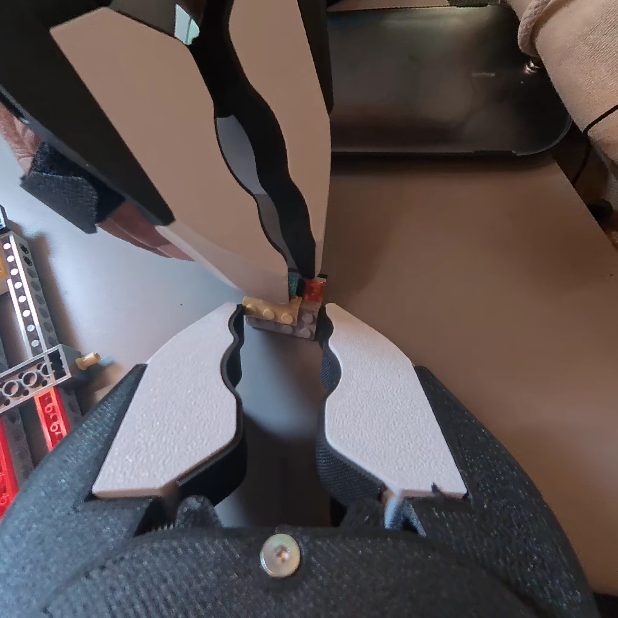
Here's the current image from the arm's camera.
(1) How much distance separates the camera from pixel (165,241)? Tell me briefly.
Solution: Close to 110 millimeters.
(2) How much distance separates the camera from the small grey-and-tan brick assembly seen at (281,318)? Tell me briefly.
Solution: Close to 137 millimeters.
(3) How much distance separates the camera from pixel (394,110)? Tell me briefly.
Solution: Close to 183 millimeters.
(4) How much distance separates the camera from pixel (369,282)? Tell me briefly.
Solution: Close to 159 millimeters.
